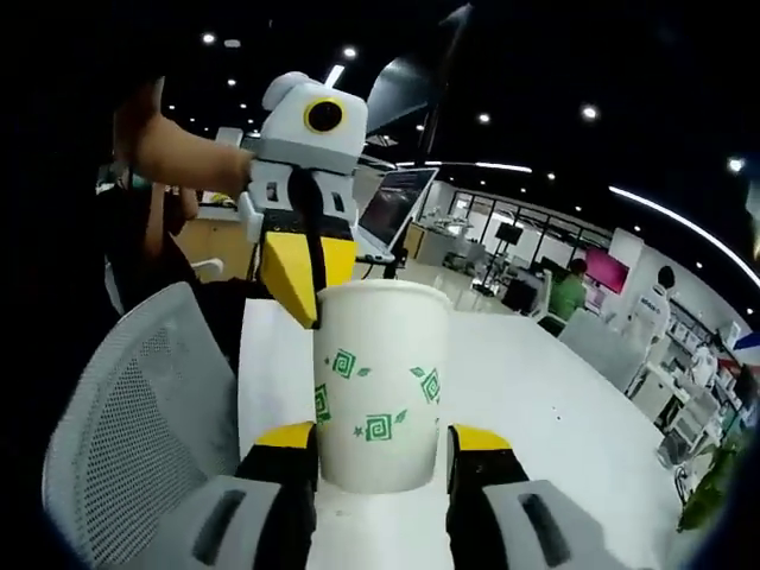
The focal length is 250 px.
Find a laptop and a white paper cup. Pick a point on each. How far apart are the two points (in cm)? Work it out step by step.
Laptop: at (397, 198), depth ~ 63.9 cm
White paper cup: at (381, 339), depth ~ 9.4 cm
Offset in the image plane ~ 31.0 cm
Depth offset = 63.9 - 9.4 = 54.5 cm
Distance = sqrt(offset in the image plane**2 + depth offset**2) = sqrt(31.0**2 + 54.5**2) = 62.7 cm
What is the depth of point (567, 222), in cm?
424.1
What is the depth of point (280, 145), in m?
0.14
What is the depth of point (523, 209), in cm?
492.8
